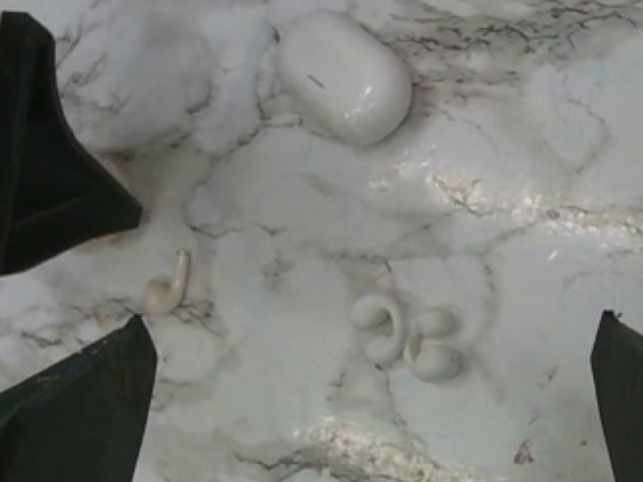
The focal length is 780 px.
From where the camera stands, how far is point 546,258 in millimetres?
279

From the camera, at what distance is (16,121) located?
287mm

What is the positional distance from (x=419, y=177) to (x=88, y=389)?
20.9cm

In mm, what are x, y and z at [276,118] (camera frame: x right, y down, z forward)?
(-19, -55, 354)

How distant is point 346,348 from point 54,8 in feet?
0.873

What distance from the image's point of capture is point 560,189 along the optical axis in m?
0.280

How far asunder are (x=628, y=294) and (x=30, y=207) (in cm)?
23.8

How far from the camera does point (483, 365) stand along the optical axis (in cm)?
28.7

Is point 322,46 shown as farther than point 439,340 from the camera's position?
Yes

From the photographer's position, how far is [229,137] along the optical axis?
36.7 cm

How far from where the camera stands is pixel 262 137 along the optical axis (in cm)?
35.7

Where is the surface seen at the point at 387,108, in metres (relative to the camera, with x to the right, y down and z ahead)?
(0.026, -0.052, 0.303)

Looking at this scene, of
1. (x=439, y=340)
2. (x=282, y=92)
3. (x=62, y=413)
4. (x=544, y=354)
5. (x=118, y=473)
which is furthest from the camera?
(x=282, y=92)

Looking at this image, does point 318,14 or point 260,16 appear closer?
point 318,14

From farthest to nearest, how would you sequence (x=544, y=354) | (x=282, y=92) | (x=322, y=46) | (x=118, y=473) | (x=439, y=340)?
(x=282, y=92) > (x=322, y=46) > (x=439, y=340) > (x=544, y=354) > (x=118, y=473)

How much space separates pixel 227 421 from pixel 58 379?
235 mm

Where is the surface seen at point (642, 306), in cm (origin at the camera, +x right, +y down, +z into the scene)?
(11.1, 2.3, 25.9)

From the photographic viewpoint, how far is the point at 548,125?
0.938ft

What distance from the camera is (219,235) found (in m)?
0.361

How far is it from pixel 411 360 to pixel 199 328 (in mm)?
108

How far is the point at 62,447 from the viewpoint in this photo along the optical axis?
114 millimetres

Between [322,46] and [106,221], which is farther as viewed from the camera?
[106,221]

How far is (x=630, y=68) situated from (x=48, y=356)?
0.308 m
